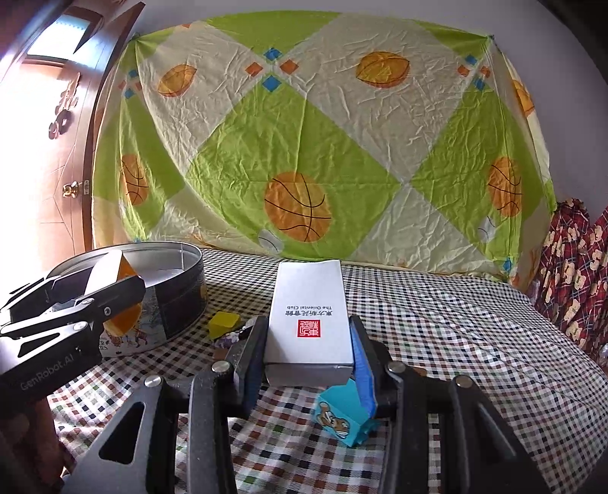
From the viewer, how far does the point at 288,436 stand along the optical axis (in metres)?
0.13

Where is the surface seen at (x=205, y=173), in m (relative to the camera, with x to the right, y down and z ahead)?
(-0.254, -0.220, 0.515)

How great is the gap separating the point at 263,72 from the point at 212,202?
361 millimetres

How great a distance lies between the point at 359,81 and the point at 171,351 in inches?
24.35

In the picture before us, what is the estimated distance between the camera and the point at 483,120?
38.9 cm

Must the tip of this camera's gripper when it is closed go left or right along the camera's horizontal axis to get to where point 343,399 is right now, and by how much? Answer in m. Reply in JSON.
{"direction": "right", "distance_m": 0.024}

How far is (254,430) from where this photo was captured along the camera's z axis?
0.13 m

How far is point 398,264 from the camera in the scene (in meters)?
0.53

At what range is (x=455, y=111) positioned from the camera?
40.0 centimetres

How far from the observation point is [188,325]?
24.5 centimetres

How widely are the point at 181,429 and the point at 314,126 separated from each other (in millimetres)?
554

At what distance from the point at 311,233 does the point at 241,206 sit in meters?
0.18

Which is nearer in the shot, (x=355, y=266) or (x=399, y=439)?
(x=399, y=439)

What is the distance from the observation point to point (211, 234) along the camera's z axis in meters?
0.58

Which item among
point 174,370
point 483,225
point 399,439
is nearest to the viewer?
point 399,439

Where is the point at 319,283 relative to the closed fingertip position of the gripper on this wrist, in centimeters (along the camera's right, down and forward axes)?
(0.6, -2.4, 0.5)

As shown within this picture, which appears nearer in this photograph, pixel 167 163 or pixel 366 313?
pixel 366 313

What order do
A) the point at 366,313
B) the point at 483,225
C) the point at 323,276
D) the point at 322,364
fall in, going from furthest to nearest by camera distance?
1. the point at 483,225
2. the point at 366,313
3. the point at 323,276
4. the point at 322,364

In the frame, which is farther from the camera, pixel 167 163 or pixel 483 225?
pixel 167 163

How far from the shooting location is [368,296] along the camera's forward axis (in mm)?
380

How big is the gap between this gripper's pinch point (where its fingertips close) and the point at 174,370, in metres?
0.15

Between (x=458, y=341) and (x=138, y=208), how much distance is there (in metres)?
0.80

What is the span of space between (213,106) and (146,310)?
0.52 meters

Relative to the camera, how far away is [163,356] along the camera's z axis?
19.2 cm

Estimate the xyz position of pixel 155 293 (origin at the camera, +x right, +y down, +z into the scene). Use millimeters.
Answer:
(-150, 31, 195)

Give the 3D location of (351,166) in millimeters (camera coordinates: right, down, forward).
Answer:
(97, -209, 476)

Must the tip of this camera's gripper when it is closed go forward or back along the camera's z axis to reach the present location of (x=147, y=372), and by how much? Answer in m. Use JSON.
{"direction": "forward", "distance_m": 0.034}
